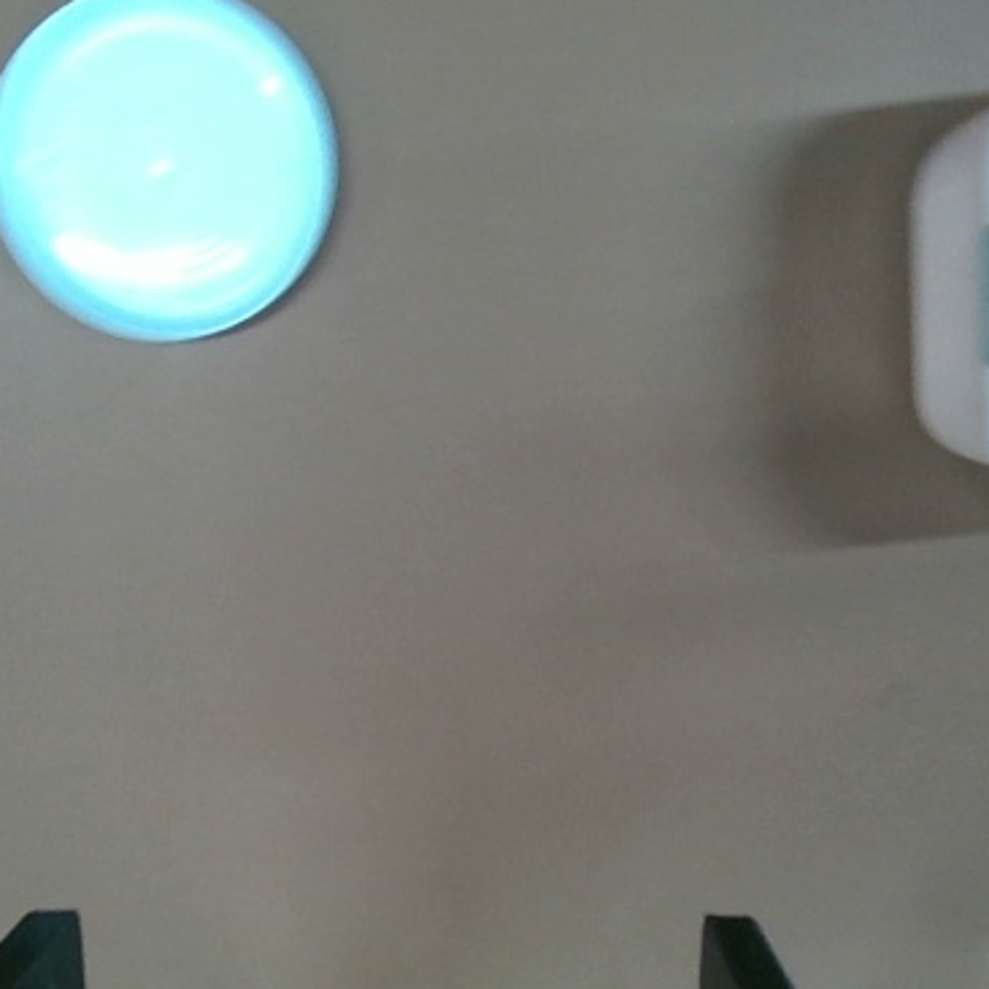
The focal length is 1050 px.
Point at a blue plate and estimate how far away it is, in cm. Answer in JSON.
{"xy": [158, 122], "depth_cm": 57.5}
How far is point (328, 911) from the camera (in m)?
0.696
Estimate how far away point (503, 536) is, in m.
0.645
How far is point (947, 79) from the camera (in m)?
0.598
